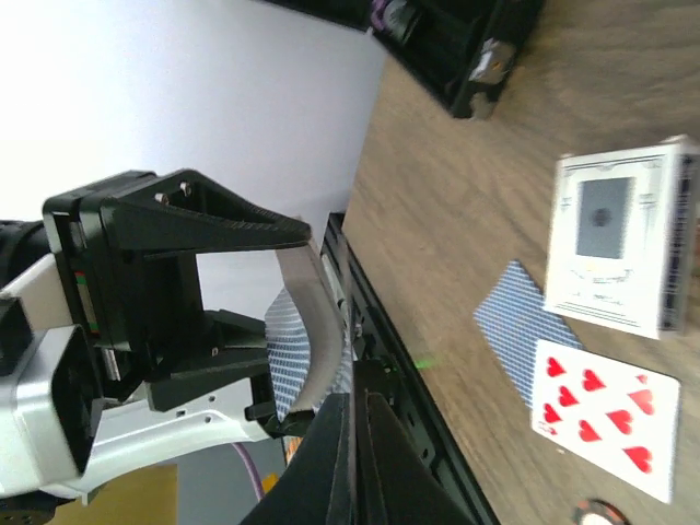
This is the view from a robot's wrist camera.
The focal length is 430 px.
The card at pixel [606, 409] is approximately 8 centimeters in width.
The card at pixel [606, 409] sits 23 centimeters from the camera.
